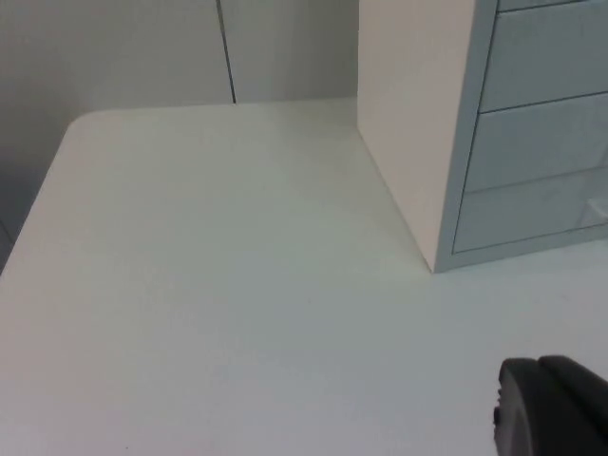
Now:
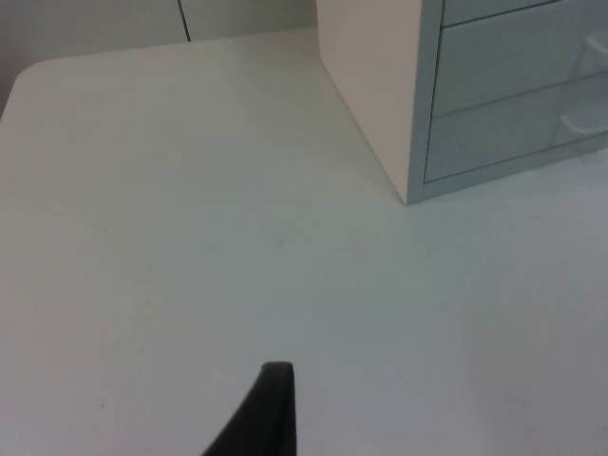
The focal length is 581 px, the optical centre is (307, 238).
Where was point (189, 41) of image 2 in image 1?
[234, 103]
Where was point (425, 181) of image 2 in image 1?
[453, 252]
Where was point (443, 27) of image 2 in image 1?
[480, 112]
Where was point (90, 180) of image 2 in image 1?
[133, 226]
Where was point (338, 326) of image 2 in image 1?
[361, 388]
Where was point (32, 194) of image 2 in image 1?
[77, 235]
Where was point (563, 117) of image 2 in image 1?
[591, 201]
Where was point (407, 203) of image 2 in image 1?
[434, 272]
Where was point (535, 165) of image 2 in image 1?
[561, 245]
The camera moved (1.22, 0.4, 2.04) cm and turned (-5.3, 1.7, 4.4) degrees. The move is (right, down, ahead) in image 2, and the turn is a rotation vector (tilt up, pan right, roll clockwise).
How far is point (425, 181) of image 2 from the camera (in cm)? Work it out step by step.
Match in image 1: (453, 252)
Lens distortion: small
Without the rotation = (453, 252) rotated by (5.3, -1.7, -4.4) degrees = (434, 188)
Parallax in x = 434 - 425 = 9 px, too small to triangulate
Depth by eye ~ 51.6 cm
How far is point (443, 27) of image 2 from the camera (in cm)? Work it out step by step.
Match in image 1: (480, 112)
Lens distortion: small
Without the rotation = (480, 112) rotated by (5.3, -1.7, -4.4) degrees = (453, 43)
Parallax in y = 43 - 27 = 16 px
Pixels from centre = 43 - 238 = -195 px
Depth = (focal length * move down - pixels from centre * move ahead) / parallax = (581 * 0.4 - (-195) * 2.04) / 16 = (232.4 - (-397.8)) / 16 = 630.2 / 16 = 39.4 cm
